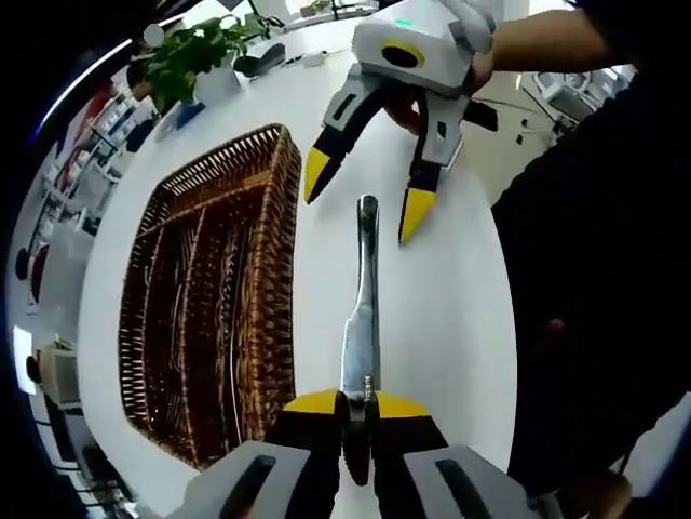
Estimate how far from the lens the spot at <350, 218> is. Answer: About 20.6 cm
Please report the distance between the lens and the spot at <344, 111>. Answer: About 14.6 cm
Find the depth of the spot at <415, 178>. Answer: About 15.5 cm
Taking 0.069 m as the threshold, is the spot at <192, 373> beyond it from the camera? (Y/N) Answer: Y
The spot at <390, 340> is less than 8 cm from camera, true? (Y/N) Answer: N
